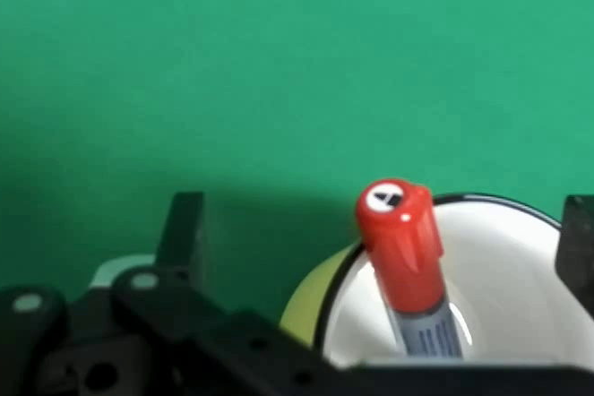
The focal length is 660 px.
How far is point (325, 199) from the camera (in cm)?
26.7
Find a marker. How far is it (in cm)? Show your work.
Position in the image: (392, 206)
Opposite edges: (376, 278), (439, 264)
Apparent size = √((439 - 376)² + (278 - 264)²) = 65 px
Physical size ≈ 1.6 cm
Depth = focal length · physical size / apparent size = 660 · 1.6 / 65 = 16.2 cm
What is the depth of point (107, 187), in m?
0.253
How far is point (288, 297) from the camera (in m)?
0.254
